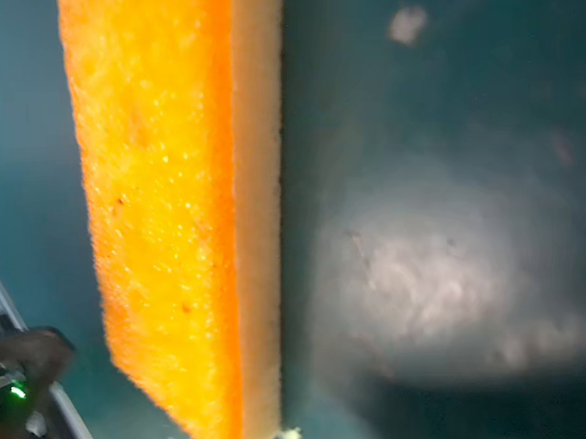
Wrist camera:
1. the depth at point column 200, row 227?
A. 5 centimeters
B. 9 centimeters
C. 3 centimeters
B. 9 centimeters
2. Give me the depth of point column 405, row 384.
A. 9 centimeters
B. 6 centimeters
A. 9 centimeters
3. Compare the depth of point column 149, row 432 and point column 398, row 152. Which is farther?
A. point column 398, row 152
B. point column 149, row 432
B. point column 149, row 432
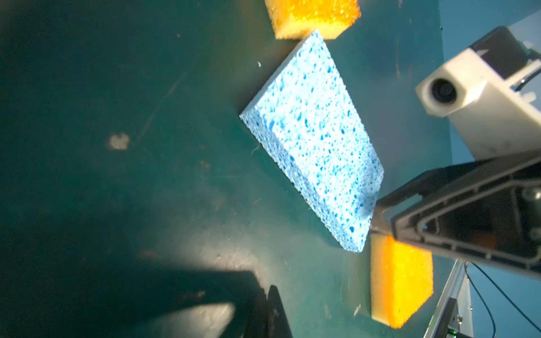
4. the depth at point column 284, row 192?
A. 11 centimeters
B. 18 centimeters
A. 11 centimeters
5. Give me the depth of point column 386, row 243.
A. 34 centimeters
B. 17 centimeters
B. 17 centimeters
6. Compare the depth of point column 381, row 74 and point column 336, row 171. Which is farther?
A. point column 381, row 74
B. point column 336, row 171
A. point column 381, row 74
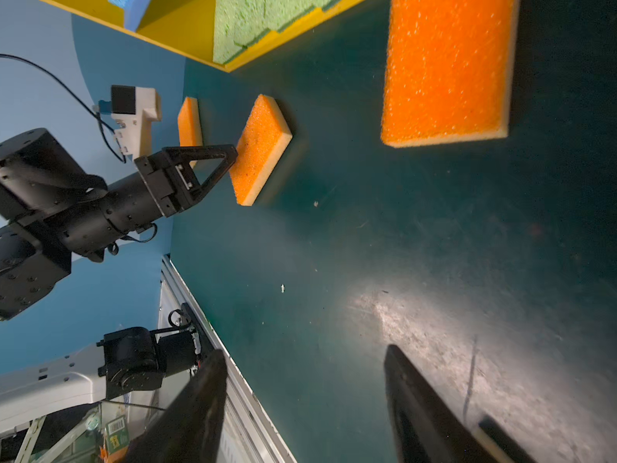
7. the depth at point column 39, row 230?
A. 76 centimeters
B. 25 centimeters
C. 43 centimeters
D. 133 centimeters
B. 25 centimeters
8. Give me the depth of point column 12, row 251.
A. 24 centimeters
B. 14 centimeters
A. 24 centimeters
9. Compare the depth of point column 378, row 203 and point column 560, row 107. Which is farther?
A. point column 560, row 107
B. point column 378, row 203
B. point column 378, row 203
